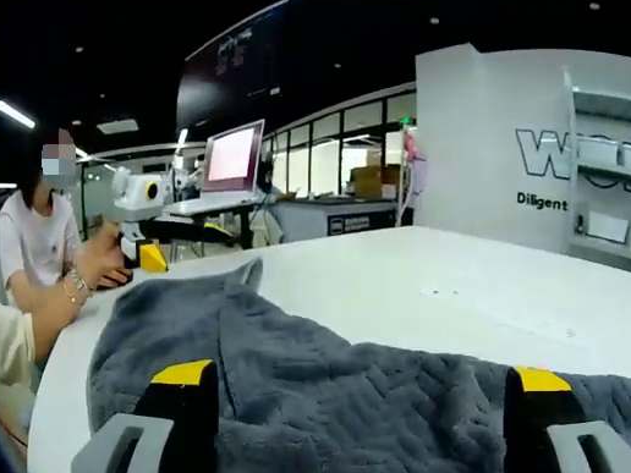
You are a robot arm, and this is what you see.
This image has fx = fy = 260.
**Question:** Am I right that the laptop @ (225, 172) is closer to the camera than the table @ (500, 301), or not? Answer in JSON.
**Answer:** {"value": false}

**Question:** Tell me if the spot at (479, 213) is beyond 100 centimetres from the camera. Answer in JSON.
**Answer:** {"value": true}

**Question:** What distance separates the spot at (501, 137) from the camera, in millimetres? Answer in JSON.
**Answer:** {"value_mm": 1895}

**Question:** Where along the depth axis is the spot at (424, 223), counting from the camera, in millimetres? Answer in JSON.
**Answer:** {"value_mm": 2615}

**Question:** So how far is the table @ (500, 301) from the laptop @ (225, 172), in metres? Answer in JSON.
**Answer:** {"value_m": 0.869}

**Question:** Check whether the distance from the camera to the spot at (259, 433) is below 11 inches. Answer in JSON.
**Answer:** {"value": true}

